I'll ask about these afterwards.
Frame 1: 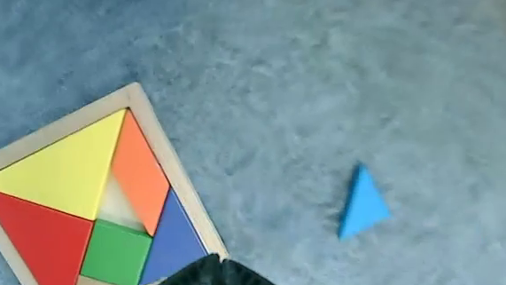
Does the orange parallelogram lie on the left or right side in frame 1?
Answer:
Left
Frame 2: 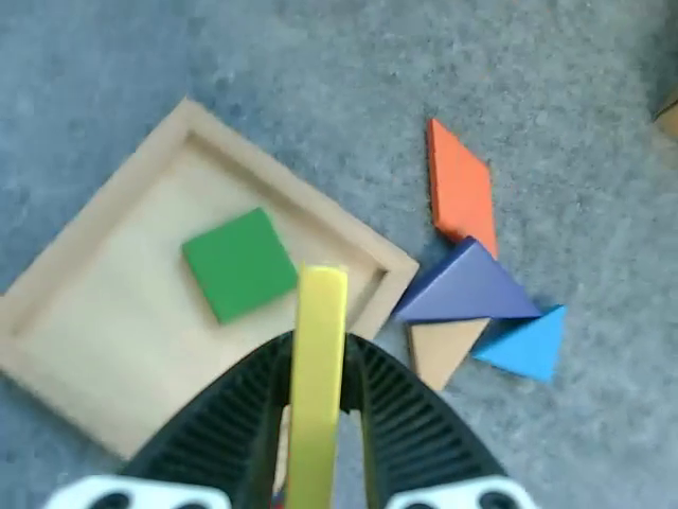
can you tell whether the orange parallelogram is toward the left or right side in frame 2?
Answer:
Right
